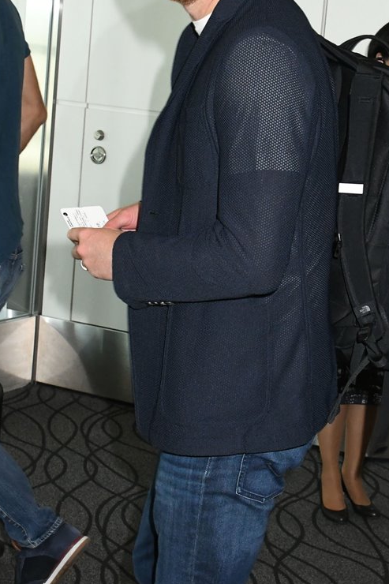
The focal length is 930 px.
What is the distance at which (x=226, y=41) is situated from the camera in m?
1.38

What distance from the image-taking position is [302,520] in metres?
3.38

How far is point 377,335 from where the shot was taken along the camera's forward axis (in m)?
1.60

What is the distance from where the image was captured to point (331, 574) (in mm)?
3020

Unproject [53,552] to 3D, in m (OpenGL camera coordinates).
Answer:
(-0.38, -0.70, -2.54)

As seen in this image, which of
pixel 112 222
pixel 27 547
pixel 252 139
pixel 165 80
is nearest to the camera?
pixel 252 139

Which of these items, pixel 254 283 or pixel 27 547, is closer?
pixel 254 283

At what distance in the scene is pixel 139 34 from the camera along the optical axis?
13.5 feet

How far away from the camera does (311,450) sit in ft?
13.5

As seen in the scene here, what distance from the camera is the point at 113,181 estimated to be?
426 cm

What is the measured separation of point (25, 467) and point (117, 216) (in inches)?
76.2

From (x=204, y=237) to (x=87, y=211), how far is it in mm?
324

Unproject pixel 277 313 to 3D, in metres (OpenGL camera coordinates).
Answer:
(0.13, -0.03, -1.45)

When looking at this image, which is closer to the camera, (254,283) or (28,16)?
(254,283)

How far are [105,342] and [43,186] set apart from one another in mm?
798

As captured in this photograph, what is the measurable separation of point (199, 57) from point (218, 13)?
0.07 meters

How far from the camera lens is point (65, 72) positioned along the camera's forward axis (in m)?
4.25

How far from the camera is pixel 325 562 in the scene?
10.1ft

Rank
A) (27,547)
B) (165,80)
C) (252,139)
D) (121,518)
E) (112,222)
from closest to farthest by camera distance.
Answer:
(252,139) → (112,222) → (27,547) → (121,518) → (165,80)

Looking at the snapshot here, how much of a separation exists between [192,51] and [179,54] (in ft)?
0.76

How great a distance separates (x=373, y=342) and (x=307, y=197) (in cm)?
30

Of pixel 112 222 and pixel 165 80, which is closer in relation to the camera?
pixel 112 222

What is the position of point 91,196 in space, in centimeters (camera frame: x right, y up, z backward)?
(-48, 44, -431)
